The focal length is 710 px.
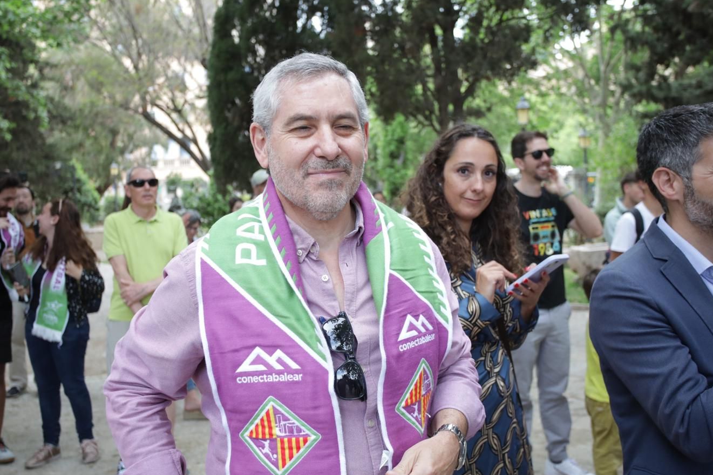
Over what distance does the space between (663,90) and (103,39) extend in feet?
55.1

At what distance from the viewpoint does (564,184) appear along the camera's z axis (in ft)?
17.3

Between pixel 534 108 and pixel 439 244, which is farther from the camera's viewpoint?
pixel 534 108

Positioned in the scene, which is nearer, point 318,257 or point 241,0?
point 318,257

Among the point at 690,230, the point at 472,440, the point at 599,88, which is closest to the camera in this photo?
the point at 690,230

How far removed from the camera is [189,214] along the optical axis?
26.5ft

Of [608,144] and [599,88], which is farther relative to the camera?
[599,88]

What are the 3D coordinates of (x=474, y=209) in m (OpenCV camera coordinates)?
(0.54, -0.13, 3.30)

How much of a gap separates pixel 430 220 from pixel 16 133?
22374 millimetres

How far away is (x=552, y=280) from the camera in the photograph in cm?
504

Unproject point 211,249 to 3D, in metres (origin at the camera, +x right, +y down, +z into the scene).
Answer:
(-0.39, 0.03, 1.89)

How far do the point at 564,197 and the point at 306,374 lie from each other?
3.95 meters

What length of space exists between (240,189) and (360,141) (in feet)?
46.8

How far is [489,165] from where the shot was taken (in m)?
3.34

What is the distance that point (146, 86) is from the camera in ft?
73.7

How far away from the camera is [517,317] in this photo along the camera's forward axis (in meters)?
3.21

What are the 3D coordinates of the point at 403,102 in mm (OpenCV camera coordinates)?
(863, -2483, 13140)

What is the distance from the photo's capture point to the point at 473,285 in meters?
3.07

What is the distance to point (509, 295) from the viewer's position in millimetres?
3105

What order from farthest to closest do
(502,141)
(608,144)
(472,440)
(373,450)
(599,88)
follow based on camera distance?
(502,141), (599,88), (608,144), (472,440), (373,450)

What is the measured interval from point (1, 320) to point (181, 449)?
179cm

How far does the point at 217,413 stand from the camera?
6.19 feet

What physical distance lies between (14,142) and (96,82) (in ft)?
11.0
